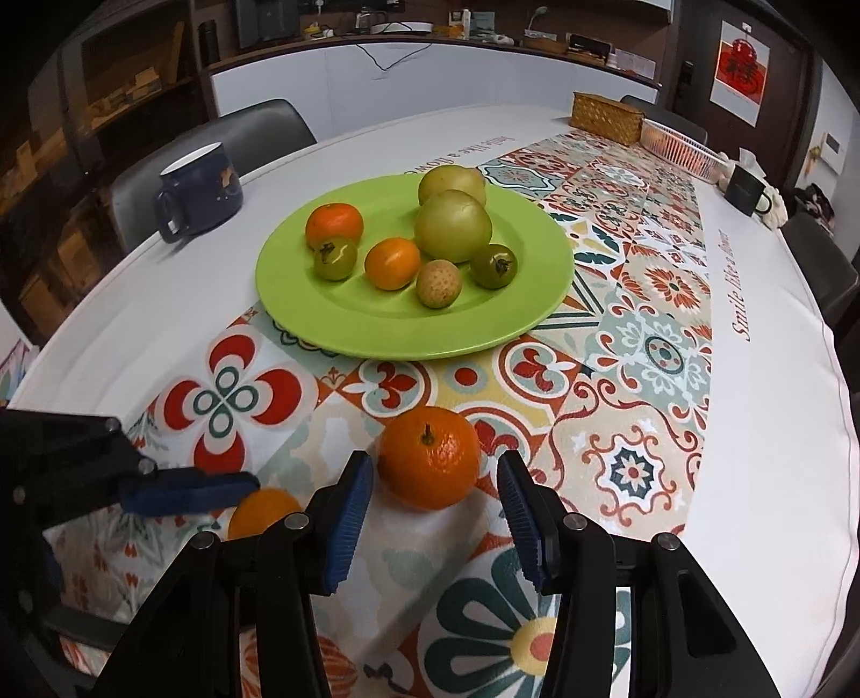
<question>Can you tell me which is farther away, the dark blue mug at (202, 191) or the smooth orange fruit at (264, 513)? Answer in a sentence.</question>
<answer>Of the two, the dark blue mug at (202, 191) and the smooth orange fruit at (264, 513), the farther is the dark blue mug.</answer>
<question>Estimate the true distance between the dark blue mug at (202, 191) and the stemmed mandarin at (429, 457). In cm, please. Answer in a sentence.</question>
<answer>A straight line from the dark blue mug at (202, 191) to the stemmed mandarin at (429, 457) would be 34.0 cm long.</answer>
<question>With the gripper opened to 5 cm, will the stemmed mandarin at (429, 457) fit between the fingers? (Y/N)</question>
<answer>Y</answer>
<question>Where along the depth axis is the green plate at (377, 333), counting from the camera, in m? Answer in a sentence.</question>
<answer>Measured from the camera, the green plate at (377, 333) is 0.164 m away.</answer>
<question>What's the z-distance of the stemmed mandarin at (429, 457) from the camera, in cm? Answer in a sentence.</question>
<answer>Measured from the camera, the stemmed mandarin at (429, 457) is 11.1 cm away.</answer>
